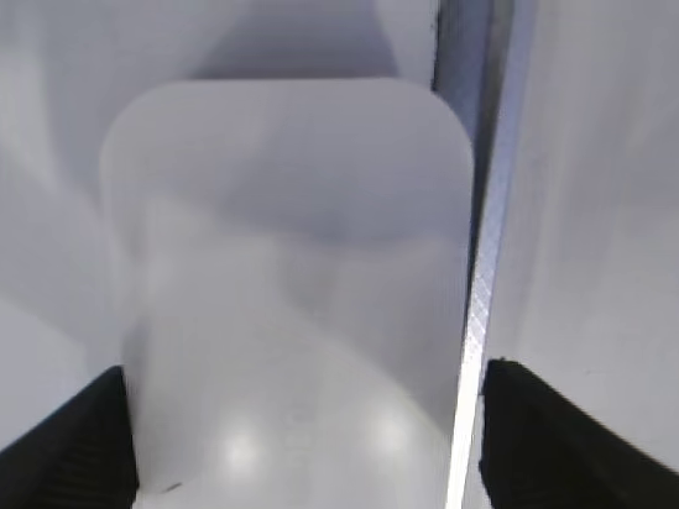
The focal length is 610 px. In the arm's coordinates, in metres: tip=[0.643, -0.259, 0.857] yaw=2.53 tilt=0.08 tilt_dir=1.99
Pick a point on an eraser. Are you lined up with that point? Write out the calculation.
Eraser: at (291, 321)
Going straight down, the gripper lands at: (311, 401)
Gap right in the image ≈ -0.005 m
Gap up in the image ≈ 0.021 m
Image right, in the arm's axes = (cos(yaw), sin(yaw)) = (cos(2.53), sin(2.53)) = (-0.819, 0.574)
Image up, in the arm's axes = (-sin(yaw), cos(yaw)) = (-0.574, -0.819)
Move = gap right × image right + gap up × image up = -0.005 × (-0.819, 0.574) + 0.021 × (-0.574, -0.819) = (-0.008, -0.020) m
Goal = tip + move = (0.643, -0.259) + (-0.008, -0.020) = (0.635, -0.279) m
Distance to move = √((-0.008)² + (-0.020)²) = 0.022 m
Lined up (within 0.02 m)? 0.022 ≥ 0.02, so no
